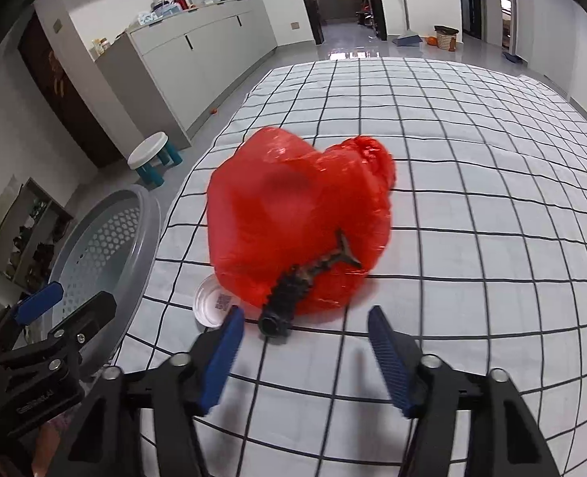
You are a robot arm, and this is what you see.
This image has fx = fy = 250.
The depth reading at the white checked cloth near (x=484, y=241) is 0.14 metres.
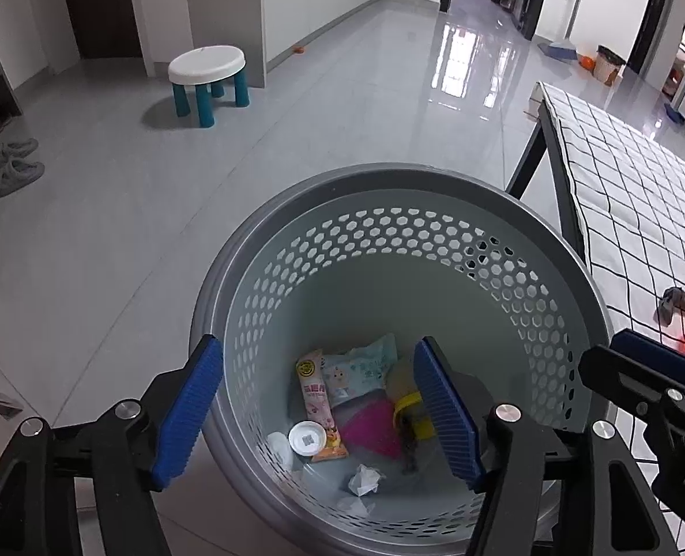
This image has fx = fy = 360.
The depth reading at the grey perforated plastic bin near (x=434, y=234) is 0.29 metres.
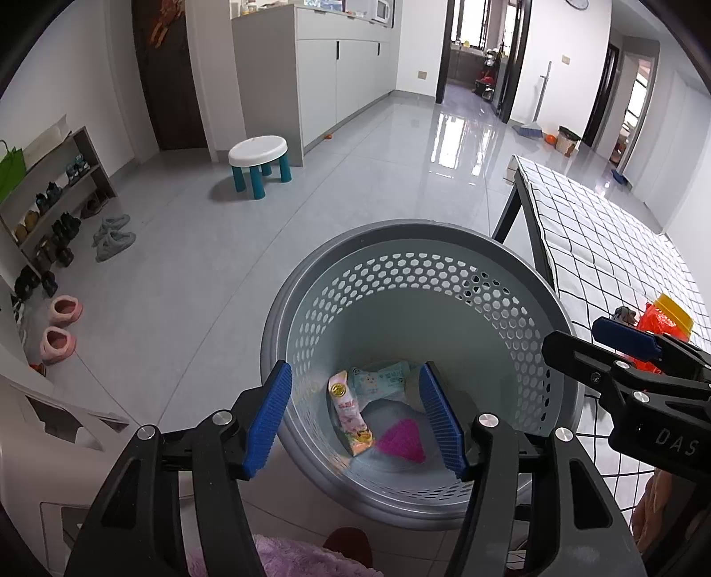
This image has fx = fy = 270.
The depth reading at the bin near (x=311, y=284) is 0.23 metres.
